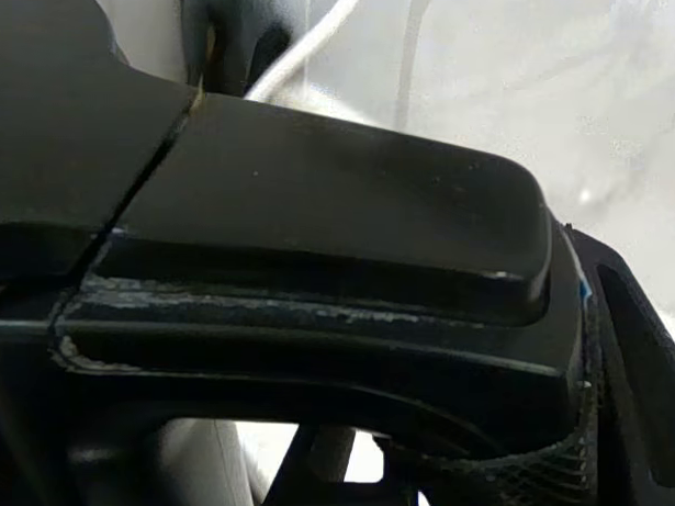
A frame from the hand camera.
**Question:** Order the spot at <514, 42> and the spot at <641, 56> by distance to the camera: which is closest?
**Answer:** The closer one is the spot at <641, 56>.

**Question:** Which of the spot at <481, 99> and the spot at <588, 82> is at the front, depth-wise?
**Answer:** The spot at <588, 82> is the nearer one.

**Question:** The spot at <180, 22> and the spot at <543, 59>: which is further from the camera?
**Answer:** The spot at <180, 22> is deeper.

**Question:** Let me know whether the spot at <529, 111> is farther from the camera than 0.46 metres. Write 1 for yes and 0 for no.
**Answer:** 0

